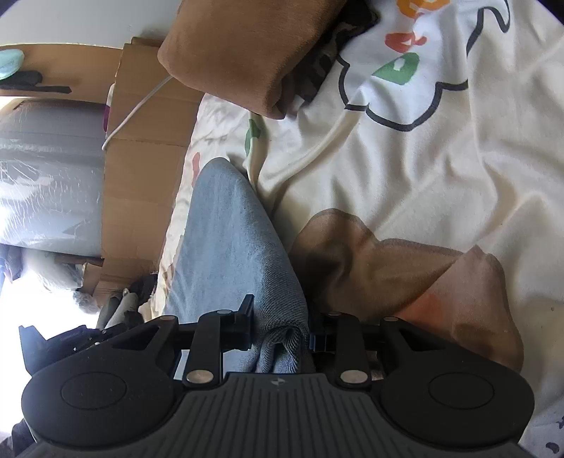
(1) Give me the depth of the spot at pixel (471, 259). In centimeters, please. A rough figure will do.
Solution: 9
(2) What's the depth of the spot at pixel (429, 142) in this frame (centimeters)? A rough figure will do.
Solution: 11
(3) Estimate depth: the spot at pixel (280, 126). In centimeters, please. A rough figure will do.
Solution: 21
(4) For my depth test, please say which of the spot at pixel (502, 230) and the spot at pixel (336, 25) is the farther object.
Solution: spot at pixel (336, 25)
